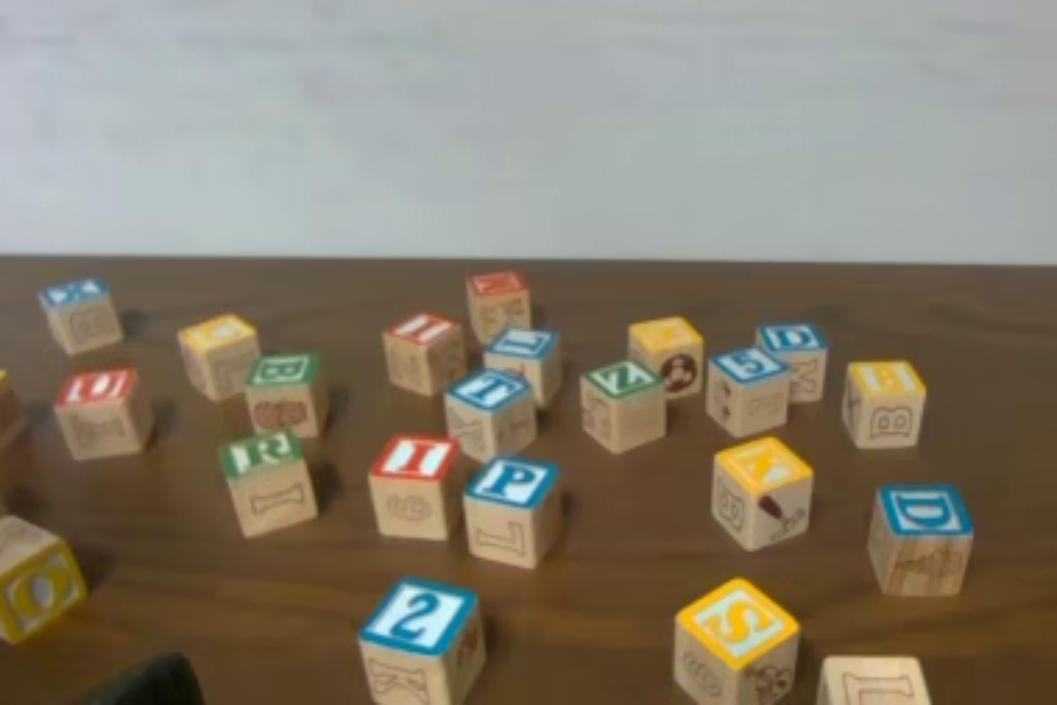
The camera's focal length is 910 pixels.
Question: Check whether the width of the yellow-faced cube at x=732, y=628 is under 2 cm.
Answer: No

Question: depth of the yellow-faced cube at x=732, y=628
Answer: That's 28.2 cm.

